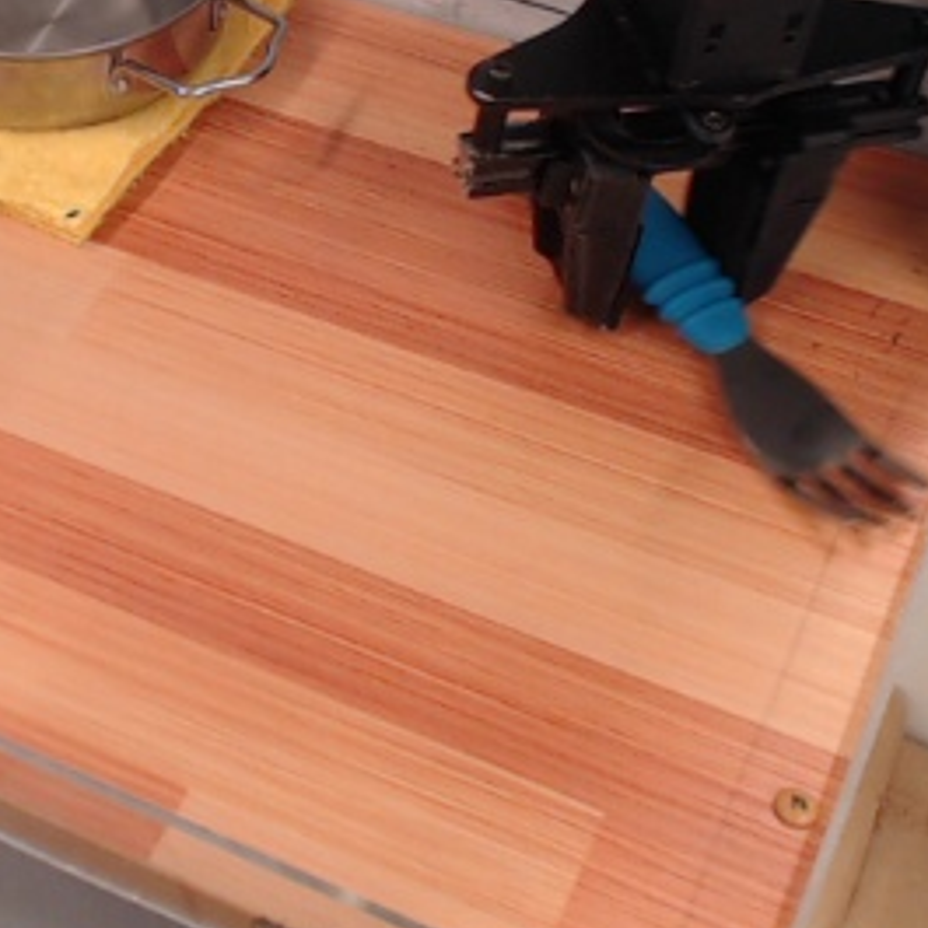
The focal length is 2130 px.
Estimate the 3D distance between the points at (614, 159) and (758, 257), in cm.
5.2
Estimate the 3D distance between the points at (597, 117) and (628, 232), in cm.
2.7
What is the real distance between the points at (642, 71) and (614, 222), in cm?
3.3
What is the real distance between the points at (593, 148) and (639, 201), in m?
0.016
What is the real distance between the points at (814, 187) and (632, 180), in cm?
4.4
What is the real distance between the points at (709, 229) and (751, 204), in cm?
2.3
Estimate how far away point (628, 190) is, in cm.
43.2
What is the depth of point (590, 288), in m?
0.453
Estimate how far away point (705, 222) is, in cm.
48.1
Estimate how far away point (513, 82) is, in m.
0.421
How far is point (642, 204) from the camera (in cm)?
43.6
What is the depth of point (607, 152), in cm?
42.9
